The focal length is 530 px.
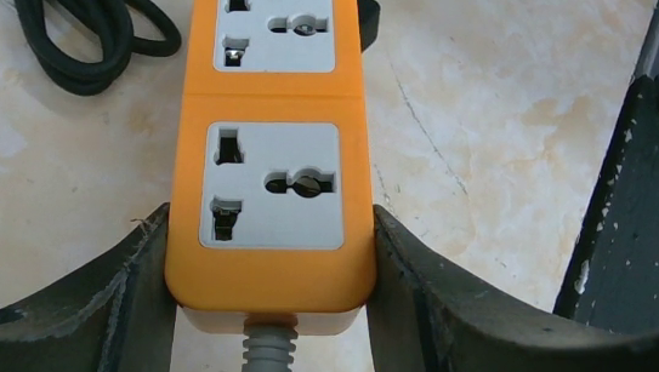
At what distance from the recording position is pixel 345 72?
0.142 meters

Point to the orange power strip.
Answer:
[270, 102]

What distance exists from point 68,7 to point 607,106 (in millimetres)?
295

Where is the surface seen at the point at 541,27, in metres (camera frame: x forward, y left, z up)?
(0.322, -0.126, 0.096)

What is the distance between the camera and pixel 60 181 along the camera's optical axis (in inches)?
8.04

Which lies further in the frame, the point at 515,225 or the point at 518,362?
the point at 515,225

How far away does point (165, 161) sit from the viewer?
0.221m

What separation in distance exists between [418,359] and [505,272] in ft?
0.593

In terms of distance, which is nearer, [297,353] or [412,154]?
[297,353]

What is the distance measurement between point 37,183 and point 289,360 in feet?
0.452

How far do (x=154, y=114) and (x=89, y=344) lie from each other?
6.73 inches

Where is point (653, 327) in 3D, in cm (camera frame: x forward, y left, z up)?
(27.8, -15.7, -6.9)

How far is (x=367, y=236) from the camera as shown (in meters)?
0.125

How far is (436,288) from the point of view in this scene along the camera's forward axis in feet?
0.302

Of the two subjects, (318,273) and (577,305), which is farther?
(577,305)

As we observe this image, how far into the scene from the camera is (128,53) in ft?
0.661

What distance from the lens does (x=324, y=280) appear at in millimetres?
119

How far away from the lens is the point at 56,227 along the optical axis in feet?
0.652
